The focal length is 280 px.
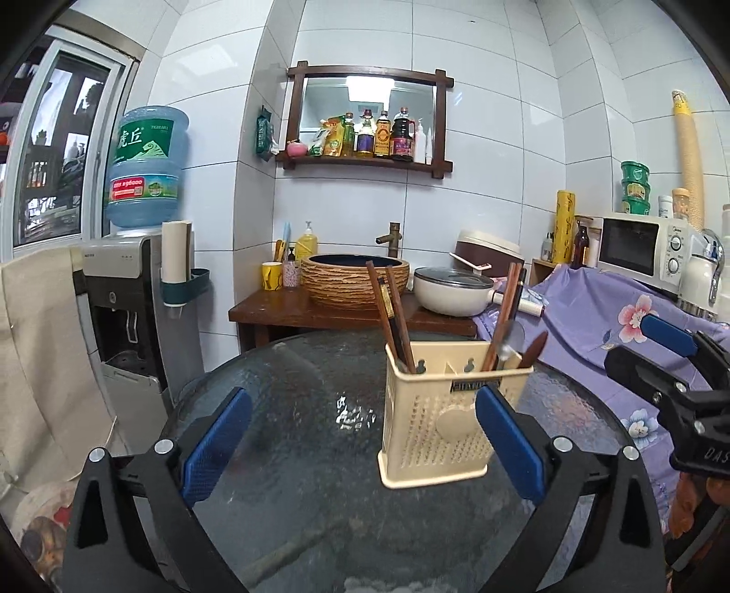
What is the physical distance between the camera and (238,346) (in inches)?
36.50

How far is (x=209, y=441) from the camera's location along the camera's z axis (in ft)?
0.243

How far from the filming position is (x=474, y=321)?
0.868 m

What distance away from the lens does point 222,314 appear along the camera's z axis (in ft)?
2.933

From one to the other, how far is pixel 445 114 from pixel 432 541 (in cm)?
142.0

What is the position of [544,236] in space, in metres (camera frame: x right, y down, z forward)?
(0.941, -0.366, 1.217)

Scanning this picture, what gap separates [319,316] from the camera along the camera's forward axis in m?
0.830

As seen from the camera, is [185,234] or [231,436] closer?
[231,436]

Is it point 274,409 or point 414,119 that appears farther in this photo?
point 414,119

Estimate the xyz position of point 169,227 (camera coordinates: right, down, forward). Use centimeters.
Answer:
(-51.9, -21.1, 59.0)

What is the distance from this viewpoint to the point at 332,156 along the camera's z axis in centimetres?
103.5

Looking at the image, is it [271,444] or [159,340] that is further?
[159,340]

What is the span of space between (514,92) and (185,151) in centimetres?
155.6

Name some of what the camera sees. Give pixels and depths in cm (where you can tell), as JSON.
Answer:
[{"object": "cream utensil caddy", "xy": [438, 410], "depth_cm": 23.6}, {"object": "round glass bench", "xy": [296, 457]}, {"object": "wooden spoon", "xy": [534, 349], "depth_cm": 22.9}, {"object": "metal spoon", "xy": [512, 342], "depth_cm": 27.6}]

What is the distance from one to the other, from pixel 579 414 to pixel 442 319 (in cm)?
54.1

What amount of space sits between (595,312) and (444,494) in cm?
89.5

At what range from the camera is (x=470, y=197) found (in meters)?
1.172

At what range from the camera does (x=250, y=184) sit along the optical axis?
890mm
